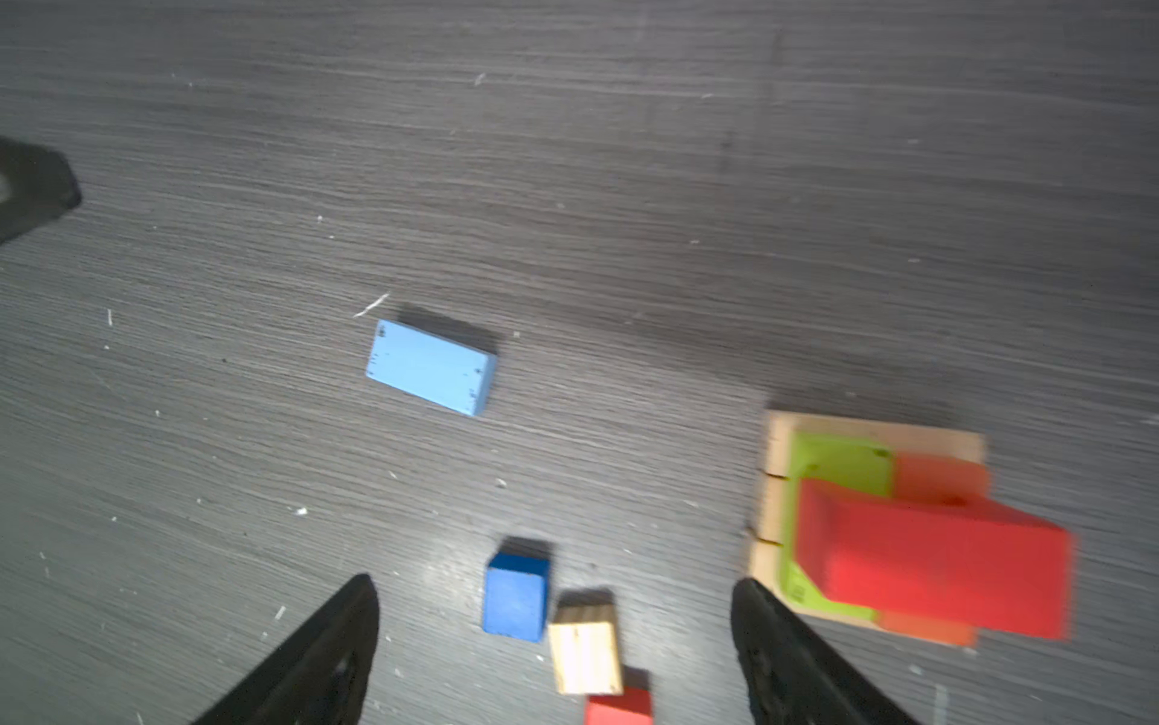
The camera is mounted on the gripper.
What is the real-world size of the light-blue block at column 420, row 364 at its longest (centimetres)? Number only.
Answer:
6.3
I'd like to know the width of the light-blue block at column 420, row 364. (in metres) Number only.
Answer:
0.029
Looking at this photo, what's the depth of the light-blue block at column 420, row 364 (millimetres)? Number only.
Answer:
198
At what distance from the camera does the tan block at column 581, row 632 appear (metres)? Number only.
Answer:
0.184
